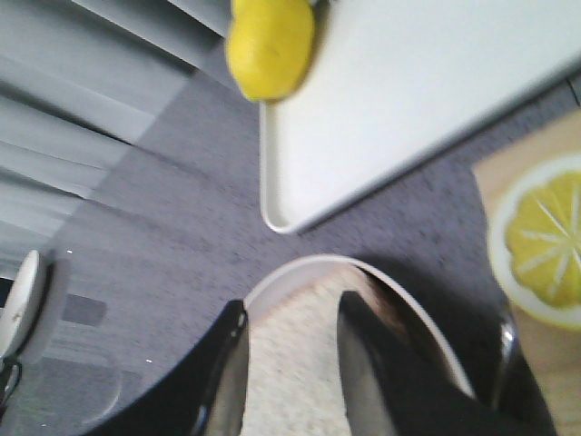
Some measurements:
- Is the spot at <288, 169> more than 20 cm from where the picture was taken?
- Yes.
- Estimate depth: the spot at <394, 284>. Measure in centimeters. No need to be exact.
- ~20 cm.
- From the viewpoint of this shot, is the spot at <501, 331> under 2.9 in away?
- No.
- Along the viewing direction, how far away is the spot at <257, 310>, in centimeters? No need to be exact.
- ~28 cm.
